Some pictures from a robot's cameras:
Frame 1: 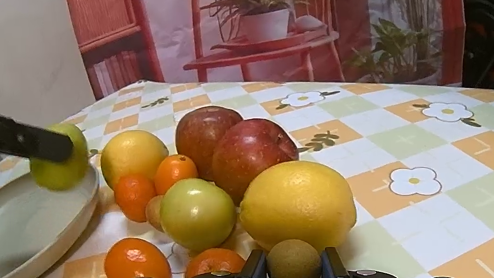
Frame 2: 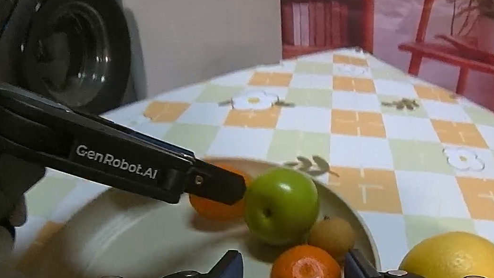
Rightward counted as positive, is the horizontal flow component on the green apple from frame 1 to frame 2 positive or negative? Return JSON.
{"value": "positive"}

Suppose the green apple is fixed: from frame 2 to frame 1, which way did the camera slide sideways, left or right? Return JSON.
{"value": "right"}

